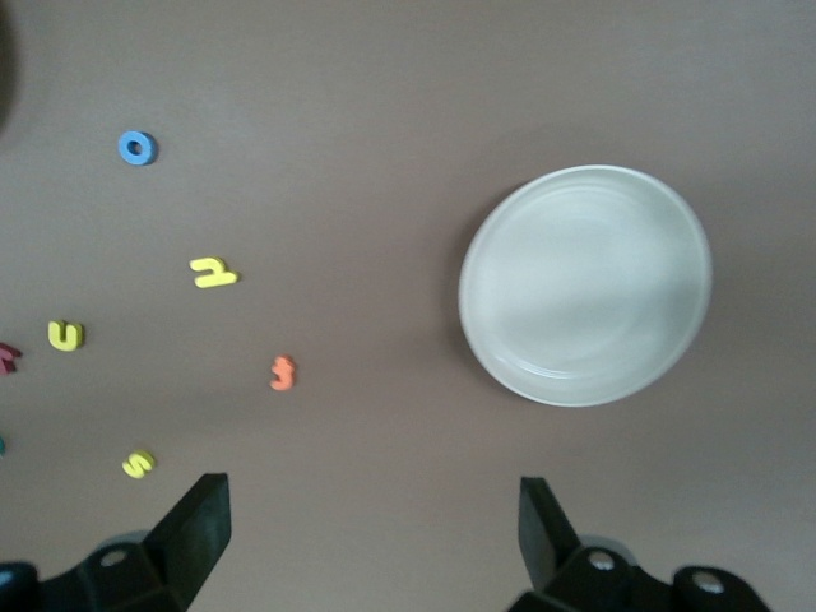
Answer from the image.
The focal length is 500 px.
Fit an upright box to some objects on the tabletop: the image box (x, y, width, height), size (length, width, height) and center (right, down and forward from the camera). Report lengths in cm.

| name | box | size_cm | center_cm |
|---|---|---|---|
| white plate | [459, 166, 252, 241] | [19.4, 19.4, 2.2] | [14.2, -1.2, 40.4] |

